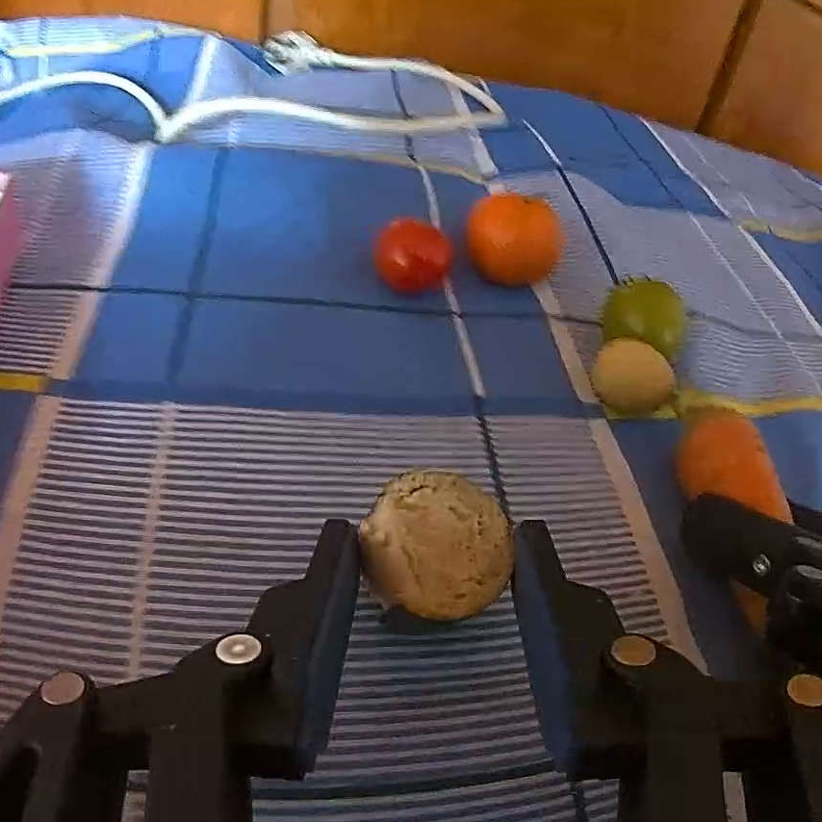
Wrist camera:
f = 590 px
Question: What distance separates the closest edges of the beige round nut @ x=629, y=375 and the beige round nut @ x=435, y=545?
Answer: 8.4 centimeters

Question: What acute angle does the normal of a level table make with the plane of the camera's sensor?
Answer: 47 degrees

